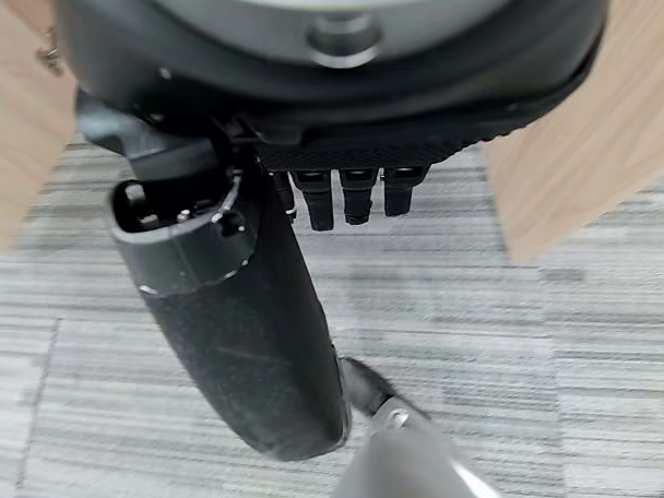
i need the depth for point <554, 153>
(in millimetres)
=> Approx. 387mm
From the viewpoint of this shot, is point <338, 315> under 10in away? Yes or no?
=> No
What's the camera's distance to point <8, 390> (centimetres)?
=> Approx. 64.3cm
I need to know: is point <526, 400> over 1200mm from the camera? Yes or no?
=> No
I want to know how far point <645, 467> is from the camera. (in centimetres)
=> Approx. 47.7cm
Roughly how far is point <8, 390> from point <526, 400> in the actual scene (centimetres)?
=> Approx. 96.7cm
